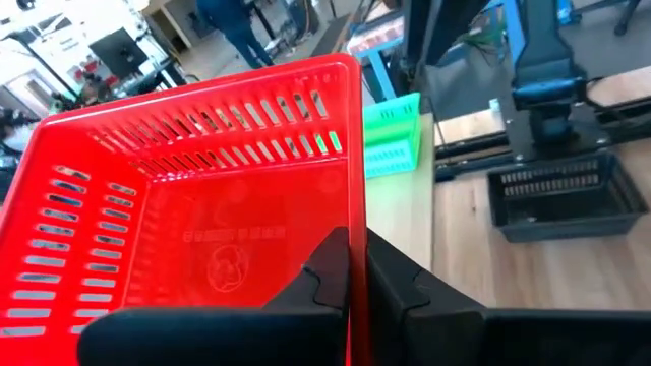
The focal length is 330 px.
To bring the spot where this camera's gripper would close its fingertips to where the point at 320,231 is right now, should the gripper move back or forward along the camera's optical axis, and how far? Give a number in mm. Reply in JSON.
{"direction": "forward", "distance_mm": 60}

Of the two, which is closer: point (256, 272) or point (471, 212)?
point (256, 272)

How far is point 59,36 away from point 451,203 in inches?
157.40

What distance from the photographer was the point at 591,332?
0.04m

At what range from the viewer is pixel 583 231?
1.357 feet

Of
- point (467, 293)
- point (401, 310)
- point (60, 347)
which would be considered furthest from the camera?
point (467, 293)

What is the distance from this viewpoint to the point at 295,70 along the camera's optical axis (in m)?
0.14

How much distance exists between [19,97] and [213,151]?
390.7cm

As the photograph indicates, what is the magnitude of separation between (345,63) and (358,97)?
21 millimetres

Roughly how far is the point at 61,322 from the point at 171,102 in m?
0.12

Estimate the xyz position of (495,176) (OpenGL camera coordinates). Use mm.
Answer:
(261, 15, -509)

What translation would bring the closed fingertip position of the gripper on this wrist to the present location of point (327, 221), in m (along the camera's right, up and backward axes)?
(-0.011, 0.001, -0.061)

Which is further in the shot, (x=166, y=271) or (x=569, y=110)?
(x=569, y=110)

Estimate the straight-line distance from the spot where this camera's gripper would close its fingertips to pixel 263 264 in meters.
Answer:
0.08

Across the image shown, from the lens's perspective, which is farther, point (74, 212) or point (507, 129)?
point (507, 129)

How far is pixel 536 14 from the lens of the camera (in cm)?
44.5

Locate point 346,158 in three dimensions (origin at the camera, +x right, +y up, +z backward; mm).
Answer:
(10, 15, -182)

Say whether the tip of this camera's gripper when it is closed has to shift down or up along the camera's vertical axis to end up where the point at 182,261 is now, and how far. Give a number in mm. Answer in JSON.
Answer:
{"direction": "down", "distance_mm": 24}

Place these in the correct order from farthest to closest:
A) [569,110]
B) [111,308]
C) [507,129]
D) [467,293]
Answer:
[507,129], [569,110], [467,293], [111,308]

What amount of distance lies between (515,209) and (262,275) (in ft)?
1.51

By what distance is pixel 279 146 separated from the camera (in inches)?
7.25

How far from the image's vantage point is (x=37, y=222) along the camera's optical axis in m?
0.16

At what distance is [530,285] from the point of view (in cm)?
41.1

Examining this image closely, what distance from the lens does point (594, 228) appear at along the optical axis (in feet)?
1.33

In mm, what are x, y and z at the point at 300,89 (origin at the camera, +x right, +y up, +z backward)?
(-12, 43, -148)

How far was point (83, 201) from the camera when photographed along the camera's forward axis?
0.18 meters

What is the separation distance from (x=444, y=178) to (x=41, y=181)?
0.59 metres
